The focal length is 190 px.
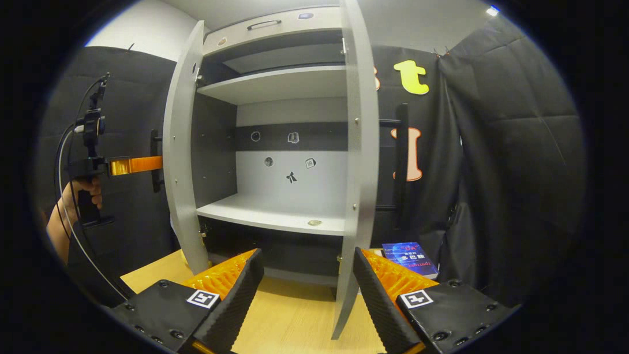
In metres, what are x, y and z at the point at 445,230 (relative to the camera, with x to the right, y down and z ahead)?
(0.604, 0.281, 0.666)

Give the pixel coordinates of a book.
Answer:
(410, 254)

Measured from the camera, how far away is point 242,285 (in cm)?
8.7

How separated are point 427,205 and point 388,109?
1.588ft

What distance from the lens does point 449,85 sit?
567 mm

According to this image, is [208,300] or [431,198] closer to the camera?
[208,300]

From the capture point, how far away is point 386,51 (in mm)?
589

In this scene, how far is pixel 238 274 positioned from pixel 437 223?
845mm

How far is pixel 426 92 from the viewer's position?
607mm

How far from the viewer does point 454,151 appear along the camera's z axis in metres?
0.613

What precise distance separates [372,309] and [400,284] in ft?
0.077

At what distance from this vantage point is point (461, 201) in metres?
0.624

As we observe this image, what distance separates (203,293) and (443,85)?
3.186ft

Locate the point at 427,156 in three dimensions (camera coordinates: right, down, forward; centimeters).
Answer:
(47.3, -9.4, 66.4)

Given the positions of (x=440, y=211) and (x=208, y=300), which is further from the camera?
(x=440, y=211)

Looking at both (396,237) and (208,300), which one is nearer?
(208,300)

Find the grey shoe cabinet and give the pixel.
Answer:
(285, 205)

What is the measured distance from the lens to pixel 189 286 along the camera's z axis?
0.234 ft

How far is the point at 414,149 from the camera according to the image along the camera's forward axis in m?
0.663

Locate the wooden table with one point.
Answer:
[285,320]
